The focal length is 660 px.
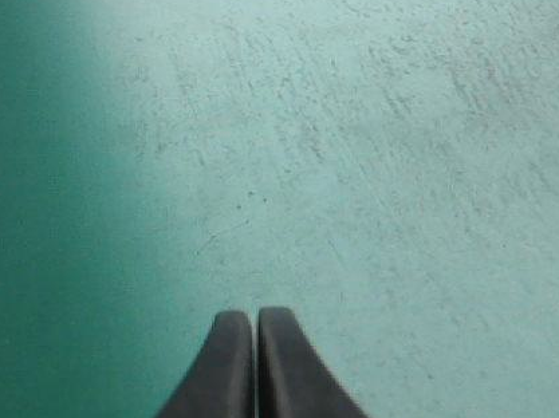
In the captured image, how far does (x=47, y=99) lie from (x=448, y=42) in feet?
1.010

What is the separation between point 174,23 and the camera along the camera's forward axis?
0.545 metres

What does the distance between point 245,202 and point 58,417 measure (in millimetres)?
164

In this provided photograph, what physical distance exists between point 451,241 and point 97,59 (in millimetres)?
309

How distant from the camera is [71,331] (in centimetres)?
36.7

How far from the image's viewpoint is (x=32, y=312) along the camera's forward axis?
376 millimetres

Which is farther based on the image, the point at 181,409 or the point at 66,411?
the point at 66,411

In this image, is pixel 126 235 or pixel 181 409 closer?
pixel 181 409

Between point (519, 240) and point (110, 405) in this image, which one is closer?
point (110, 405)

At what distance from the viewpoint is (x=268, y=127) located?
462mm

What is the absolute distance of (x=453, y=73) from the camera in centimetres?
48.9

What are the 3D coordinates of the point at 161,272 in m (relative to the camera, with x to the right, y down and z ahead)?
(-0.070, 0.038, 0.389)

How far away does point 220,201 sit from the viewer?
421mm

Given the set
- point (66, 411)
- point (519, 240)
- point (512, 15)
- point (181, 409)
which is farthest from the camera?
point (512, 15)

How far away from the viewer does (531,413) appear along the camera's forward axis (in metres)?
0.329

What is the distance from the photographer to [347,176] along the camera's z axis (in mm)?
430

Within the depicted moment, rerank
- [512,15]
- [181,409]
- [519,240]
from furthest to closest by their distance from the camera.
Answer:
1. [512,15]
2. [519,240]
3. [181,409]

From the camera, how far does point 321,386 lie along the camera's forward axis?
90 mm

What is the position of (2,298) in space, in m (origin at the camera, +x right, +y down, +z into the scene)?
(-0.162, 0.052, 0.383)

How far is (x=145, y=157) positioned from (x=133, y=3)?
18.9 cm

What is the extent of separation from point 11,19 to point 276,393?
55.8cm

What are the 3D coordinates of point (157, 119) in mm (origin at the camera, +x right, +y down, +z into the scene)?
(-88, -65, 473)

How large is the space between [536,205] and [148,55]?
1.007 feet
